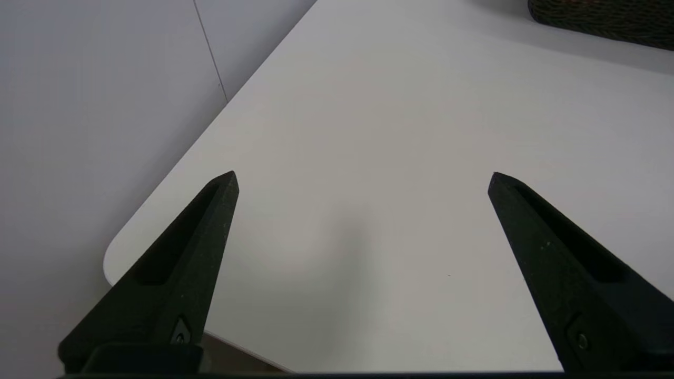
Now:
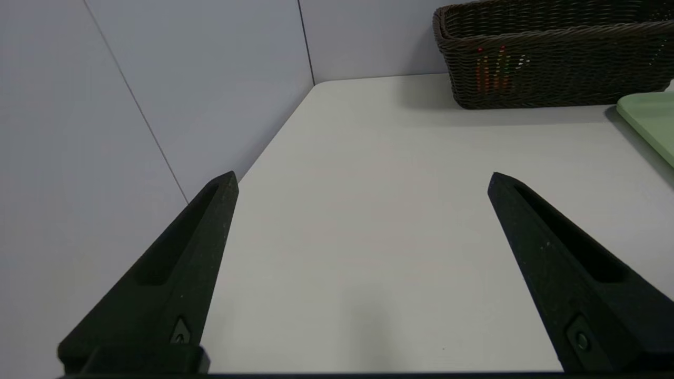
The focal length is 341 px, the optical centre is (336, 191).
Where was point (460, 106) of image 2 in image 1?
[532, 17]
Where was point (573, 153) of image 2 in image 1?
[634, 108]
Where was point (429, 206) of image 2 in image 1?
[469, 131]
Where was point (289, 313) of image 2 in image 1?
[313, 209]
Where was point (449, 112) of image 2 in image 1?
[517, 21]
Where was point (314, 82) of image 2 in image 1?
out of view
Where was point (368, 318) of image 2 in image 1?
[387, 230]
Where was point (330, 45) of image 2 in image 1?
out of view
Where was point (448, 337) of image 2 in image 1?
[457, 264]
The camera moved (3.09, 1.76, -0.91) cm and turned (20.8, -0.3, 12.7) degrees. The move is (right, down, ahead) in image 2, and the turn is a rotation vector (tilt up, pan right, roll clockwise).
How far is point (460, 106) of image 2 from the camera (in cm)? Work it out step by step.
Same point in image 1: (532, 17)
Lens distortion: small
With the camera's turn undone = (532, 17) rotated by (-20.8, 0.3, -12.7) degrees = (485, 120)
Disparity in x = 485 - 460 = 25 px
Pixels from centre = 485 - 336 = 149 px
Depth = (focal length * move right - pixels from centre * move ahead) / disparity = (341 * 3.09 - 149 * (-0.91)) / 25 = (1053.69 - (-135.59)) / 25 = 1189.28 / 25 = 47.6 cm
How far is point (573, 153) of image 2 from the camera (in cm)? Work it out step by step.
Same point in image 1: (634, 108)
Lens distortion: small
With the camera's turn undone = (634, 108) rotated by (-20.8, 0.3, -12.7) degrees = (610, 172)
Disparity in x = 610 - 573 = 37 px
Pixels from centre = 610 - 336 = 274 px
Depth = (focal length * move right - pixels from centre * move ahead) / disparity = (341 * 3.09 - 274 * (-0.91)) / 37 = (1053.69 - (-249.34)) / 37 = 1303.03 / 37 = 35.2 cm
